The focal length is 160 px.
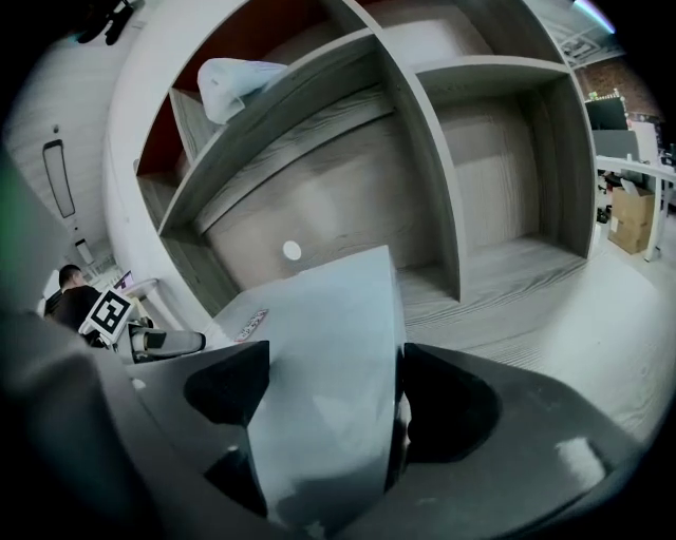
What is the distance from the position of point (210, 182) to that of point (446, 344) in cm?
47.5

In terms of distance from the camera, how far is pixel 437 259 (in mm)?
276

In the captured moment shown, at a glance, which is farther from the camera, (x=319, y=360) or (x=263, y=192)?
(x=263, y=192)

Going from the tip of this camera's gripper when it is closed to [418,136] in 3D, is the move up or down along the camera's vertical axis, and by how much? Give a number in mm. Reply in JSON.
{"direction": "up", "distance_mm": 208}

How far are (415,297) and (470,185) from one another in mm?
217

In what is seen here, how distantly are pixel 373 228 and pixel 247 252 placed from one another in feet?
1.109

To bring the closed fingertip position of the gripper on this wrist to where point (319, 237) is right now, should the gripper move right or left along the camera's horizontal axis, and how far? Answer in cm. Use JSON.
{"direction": "left", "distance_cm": 3.2}

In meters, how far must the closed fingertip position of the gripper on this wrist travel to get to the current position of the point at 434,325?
0.144

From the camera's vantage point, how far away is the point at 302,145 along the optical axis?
23.6 cm

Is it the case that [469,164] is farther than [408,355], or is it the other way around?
[469,164]

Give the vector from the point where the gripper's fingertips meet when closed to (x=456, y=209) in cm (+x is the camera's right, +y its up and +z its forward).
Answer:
(12.5, 11.1, 2.6)

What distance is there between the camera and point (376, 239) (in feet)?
0.998

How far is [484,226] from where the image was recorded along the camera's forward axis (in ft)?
0.755

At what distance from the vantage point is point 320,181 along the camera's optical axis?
10.79 inches

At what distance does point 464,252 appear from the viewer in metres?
0.151

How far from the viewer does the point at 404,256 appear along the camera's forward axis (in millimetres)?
306

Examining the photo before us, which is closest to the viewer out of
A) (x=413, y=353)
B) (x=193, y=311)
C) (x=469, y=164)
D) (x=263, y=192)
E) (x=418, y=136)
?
(x=413, y=353)

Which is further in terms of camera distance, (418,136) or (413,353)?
(418,136)

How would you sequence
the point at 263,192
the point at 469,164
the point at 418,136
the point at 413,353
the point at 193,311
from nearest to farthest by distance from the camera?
the point at 413,353, the point at 418,136, the point at 469,164, the point at 263,192, the point at 193,311

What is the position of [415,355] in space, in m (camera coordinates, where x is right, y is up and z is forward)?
(0.036, -0.041, 0.065)

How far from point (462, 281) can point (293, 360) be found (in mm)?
199

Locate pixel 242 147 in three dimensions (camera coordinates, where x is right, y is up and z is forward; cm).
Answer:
(-15.8, 20.1, 20.4)

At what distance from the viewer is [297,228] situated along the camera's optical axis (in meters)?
0.334

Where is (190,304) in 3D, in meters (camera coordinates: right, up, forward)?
(-0.485, -0.120, 0.409)

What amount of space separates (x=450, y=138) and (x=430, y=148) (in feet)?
0.440

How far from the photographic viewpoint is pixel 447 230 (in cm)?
17.4

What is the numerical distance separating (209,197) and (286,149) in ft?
0.799
